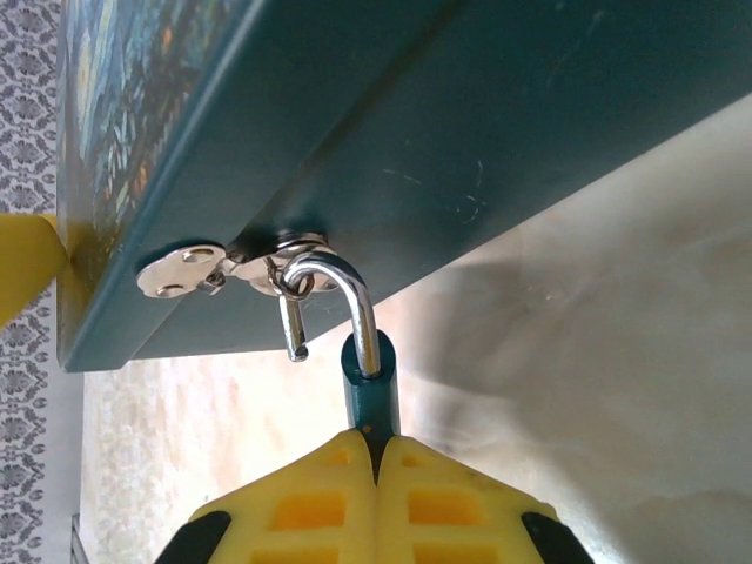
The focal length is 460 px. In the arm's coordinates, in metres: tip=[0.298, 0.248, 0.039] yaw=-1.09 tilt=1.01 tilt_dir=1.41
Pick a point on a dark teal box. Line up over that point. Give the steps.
Dark teal box: pixel (470, 128)
Going straight down, the gripper lands at: (473, 439)
Gap right in the image: about 0.033 m
Gap up in the image: about 0.055 m
Image right, in the arm's axes = (cos(yaw), sin(yaw)) = (cos(-1.09), sin(-1.09)) = (0.462, -0.887)
Image up, in the arm's axes = (-sin(yaw), cos(yaw)) = (0.887, 0.462)
Move = gap right * image right + gap up * image up = 0.033 * (0.462, -0.887) + 0.055 * (0.887, 0.462) = (0.064, -0.004) m
Target = tip + move = (0.298, 0.248) + (0.064, -0.004) = (0.362, 0.244) m
Length of the move = sqrt(0.064^2 + (-0.004)^2) = 0.064 m
Lined up already (within 0.02 m)? 0.064 >= 0.02, so no
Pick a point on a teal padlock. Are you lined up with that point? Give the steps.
Teal padlock: pixel (369, 381)
Going straight down, the gripper lands at: (473, 439)
Gap right in the image: about 0.001 m
Gap up in the image: about 0.017 m
Image right, in the arm's axes = (cos(yaw), sin(yaw)) = (cos(-1.09), sin(-1.09)) = (0.462, -0.887)
Image up, in the arm's axes = (-sin(yaw), cos(yaw)) = (0.887, 0.462)
Move = gap right * image right + gap up * image up = 0.001 * (0.462, -0.887) + 0.017 * (0.887, 0.462) = (0.016, 0.007) m
Target = tip + move = (0.298, 0.248) + (0.016, 0.007) = (0.314, 0.255) m
Length of the move = sqrt(0.016^2 + 0.007^2) = 0.017 m
Lined up (within 0.02 m)? 0.017 < 0.02, so yes
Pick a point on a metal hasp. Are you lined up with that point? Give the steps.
Metal hasp: pixel (188, 270)
Going straight down, the gripper lands at: (473, 439)
Gap right in the image: about -0.007 m
Gap up in the image: about 0.037 m
Image right, in the arm's axes = (cos(yaw), sin(yaw)) = (cos(-1.09), sin(-1.09)) = (0.462, -0.887)
Image up, in the arm's axes = (-sin(yaw), cos(yaw)) = (0.887, 0.462)
Move = gap right * image right + gap up * image up = -0.007 * (0.462, -0.887) + 0.037 * (0.887, 0.462) = (0.030, 0.023) m
Target = tip + move = (0.298, 0.248) + (0.030, 0.023) = (0.328, 0.271) m
Length of the move = sqrt(0.030^2 + 0.023^2) = 0.038 m
Lined up (within 0.02 m)? 0.038 >= 0.02, so no
